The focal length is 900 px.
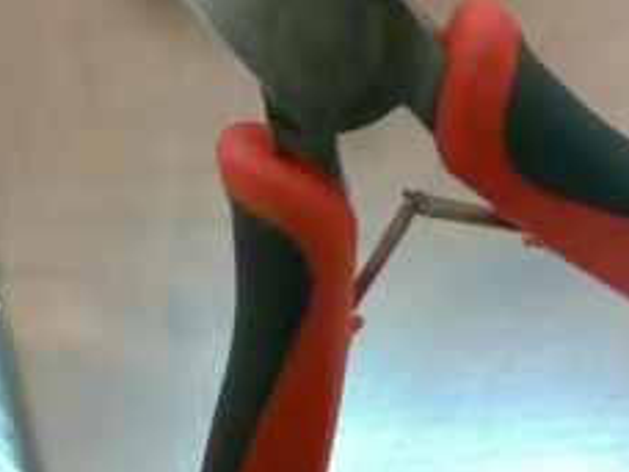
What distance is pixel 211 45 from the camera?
207 mm

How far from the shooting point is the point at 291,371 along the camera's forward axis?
0.083 m

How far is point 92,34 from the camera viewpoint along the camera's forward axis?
0.207m

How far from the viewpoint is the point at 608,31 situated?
20.4 cm

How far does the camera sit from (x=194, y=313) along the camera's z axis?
0.717 ft

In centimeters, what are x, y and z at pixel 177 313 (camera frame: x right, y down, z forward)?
(-3.4, 1.9, 21.9)

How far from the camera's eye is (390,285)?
0.216 meters

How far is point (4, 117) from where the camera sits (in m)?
0.212

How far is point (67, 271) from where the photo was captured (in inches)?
8.58

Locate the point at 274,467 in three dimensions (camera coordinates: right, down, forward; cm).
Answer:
(-0.4, 2.2, 8.3)

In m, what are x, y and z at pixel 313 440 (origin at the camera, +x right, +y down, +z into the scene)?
(0.000, 0.019, 0.084)

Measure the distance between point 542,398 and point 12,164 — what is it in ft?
0.459

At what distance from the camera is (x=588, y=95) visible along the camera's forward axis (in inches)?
8.13

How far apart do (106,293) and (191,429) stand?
1.58 inches

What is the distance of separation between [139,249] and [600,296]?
11.0 cm

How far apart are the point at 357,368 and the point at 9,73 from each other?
0.360ft
